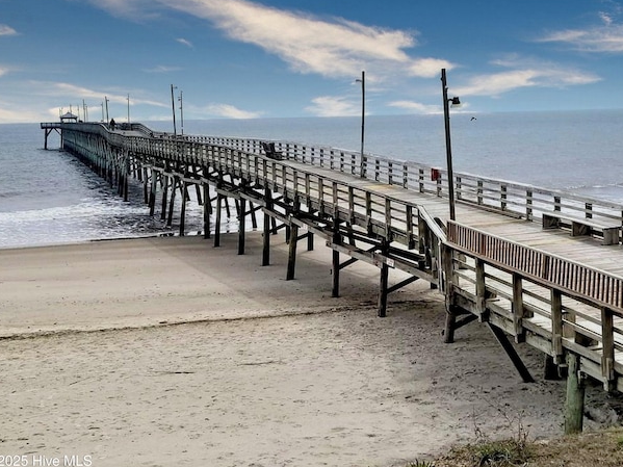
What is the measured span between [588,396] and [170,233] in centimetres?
2601

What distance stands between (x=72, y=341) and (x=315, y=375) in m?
6.18

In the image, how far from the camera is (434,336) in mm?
14826

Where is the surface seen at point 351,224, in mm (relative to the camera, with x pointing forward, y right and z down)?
(18304, 1031, -244)

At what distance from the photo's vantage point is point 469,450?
8192mm

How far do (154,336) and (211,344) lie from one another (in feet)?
5.47

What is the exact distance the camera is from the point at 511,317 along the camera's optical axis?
10.9m

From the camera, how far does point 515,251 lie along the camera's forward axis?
34.6 feet

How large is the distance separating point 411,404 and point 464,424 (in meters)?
1.14

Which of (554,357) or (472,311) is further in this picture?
(472,311)

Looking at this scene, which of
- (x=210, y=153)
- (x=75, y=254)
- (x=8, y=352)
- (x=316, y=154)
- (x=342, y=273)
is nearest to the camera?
(x=8, y=352)

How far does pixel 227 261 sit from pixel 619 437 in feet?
61.8

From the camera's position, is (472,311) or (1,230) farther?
(1,230)

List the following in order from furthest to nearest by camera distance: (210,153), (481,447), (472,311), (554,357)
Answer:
(210,153), (472,311), (554,357), (481,447)

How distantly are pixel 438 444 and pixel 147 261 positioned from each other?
1782cm

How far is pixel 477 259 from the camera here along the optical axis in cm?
1162

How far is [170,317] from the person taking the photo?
1775 cm

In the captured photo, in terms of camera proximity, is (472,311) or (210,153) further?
(210,153)

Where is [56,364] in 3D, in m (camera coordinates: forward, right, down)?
(14.11, -5.10, 2.62)

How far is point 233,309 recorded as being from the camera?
18.3 metres

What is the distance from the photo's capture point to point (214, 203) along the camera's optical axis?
48.6 m

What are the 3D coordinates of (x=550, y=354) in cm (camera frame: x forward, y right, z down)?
(994, 340, 171)

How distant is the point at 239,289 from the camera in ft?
67.7
